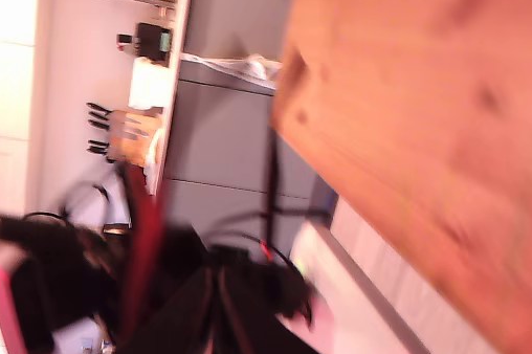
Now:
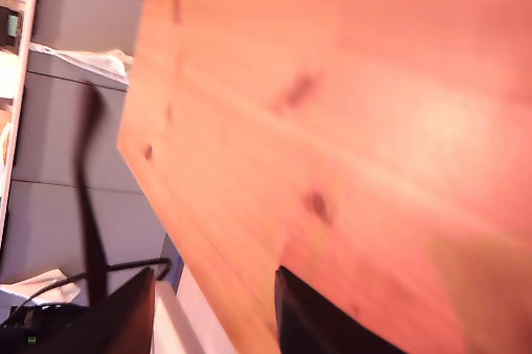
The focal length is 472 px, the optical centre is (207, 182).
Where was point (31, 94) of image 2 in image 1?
[181, 101]
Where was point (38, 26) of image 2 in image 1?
[188, 38]
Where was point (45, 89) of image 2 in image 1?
[193, 96]
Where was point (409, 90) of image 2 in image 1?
out of view
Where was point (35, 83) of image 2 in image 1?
[184, 90]
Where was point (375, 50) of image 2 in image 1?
out of view
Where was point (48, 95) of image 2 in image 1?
[195, 102]
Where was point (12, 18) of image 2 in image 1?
[163, 35]
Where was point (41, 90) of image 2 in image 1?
[189, 97]
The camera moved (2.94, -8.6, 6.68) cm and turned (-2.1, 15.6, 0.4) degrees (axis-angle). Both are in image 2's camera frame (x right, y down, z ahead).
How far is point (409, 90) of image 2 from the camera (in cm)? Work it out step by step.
Match in image 1: out of view, so can't triangulate
Depth by eye ≈ 25.1 cm
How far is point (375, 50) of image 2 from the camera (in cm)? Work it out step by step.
Match in image 1: out of view, so can't triangulate
Depth by eye ≈ 27.8 cm
